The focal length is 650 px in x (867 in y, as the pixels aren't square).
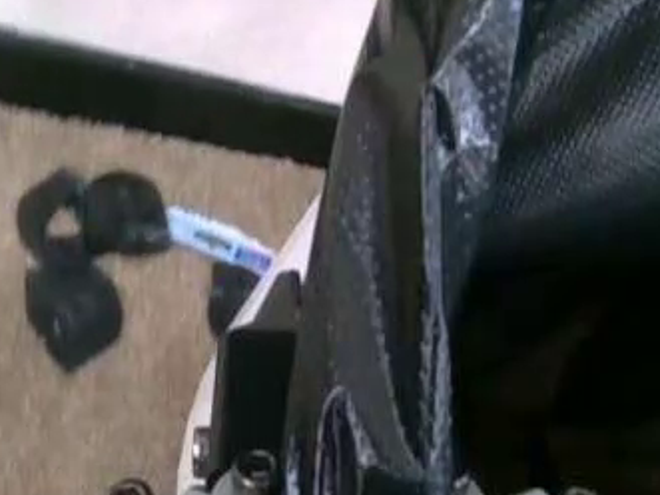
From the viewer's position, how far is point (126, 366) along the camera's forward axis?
1.394 feet

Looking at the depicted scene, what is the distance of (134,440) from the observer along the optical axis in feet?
1.326

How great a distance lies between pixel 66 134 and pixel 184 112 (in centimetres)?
9.5

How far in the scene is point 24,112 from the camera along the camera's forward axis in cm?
47.7

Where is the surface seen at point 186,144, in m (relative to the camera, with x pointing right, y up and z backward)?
(-0.121, 0.064, -0.538)

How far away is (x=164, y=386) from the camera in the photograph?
0.432 meters

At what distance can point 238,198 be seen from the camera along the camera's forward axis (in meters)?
0.539

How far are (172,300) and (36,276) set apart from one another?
0.096m

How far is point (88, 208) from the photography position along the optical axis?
0.467 m

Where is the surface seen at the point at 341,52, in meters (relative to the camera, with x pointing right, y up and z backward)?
(0.008, 0.116, -0.534)

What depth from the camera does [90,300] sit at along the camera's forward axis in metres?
0.434

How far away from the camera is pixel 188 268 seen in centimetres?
48.4

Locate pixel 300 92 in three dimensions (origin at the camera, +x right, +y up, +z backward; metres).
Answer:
(-0.027, 0.097, -0.553)

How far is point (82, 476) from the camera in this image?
37.7cm
